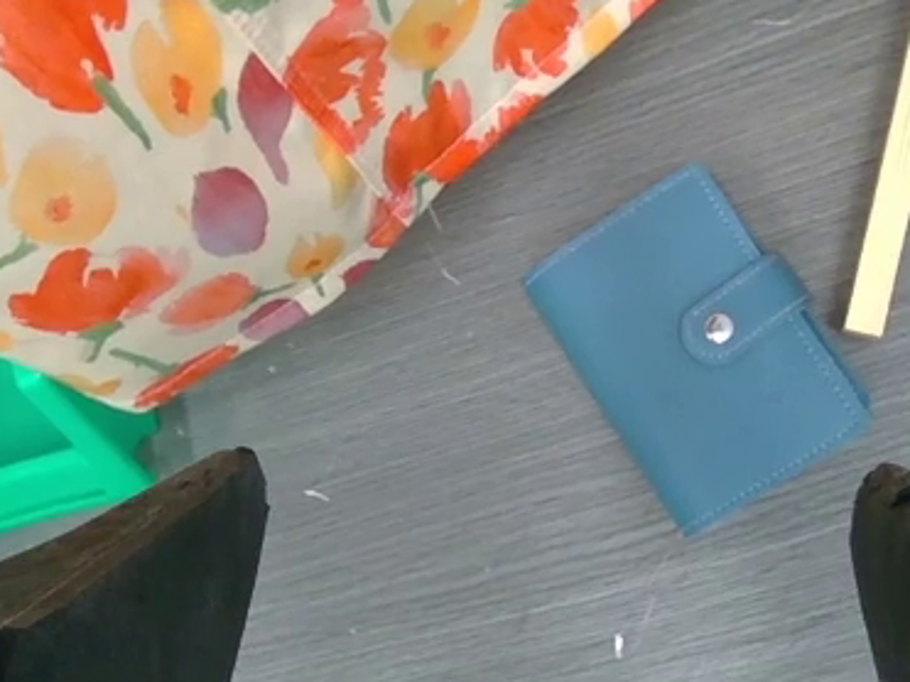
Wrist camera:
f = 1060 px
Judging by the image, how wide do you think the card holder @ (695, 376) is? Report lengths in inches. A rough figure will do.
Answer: About 3in.
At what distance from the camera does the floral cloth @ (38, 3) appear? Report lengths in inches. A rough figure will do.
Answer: 7in.
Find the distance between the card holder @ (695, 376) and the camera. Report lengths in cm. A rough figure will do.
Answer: About 34cm.
